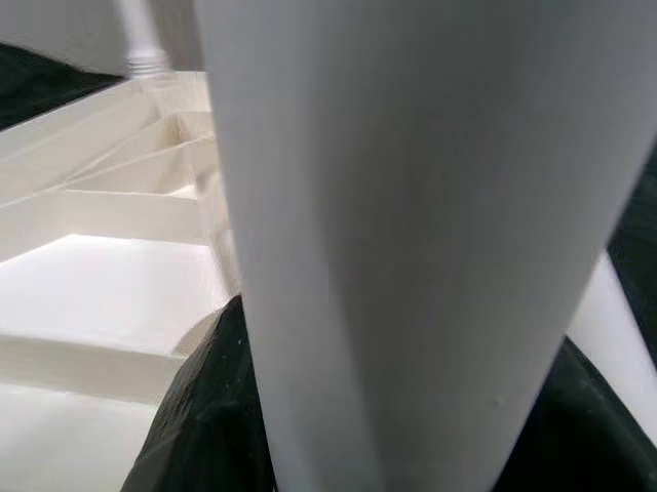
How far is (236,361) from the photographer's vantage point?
0.202 ft

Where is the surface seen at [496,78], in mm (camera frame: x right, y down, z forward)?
(17, -16, 42)

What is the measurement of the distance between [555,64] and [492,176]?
12 mm

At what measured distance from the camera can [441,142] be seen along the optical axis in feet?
0.147

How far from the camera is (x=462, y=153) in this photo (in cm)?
4.5

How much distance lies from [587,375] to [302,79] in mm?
57

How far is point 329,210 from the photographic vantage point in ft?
0.162

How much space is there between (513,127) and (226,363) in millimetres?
49

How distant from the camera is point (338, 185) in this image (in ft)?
0.157

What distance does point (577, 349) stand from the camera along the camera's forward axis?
2.53 inches

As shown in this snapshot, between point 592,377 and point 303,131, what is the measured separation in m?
0.054

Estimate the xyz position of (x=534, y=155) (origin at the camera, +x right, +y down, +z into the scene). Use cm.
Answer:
(2.3, -1.0, 4.7)

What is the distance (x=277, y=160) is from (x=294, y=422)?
0.036 m

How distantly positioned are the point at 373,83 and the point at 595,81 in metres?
0.023

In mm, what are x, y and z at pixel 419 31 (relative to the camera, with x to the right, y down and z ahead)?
(8, -20, 40)

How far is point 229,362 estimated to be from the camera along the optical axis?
0.061 m

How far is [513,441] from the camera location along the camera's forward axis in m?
0.061

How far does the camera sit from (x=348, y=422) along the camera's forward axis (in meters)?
0.055
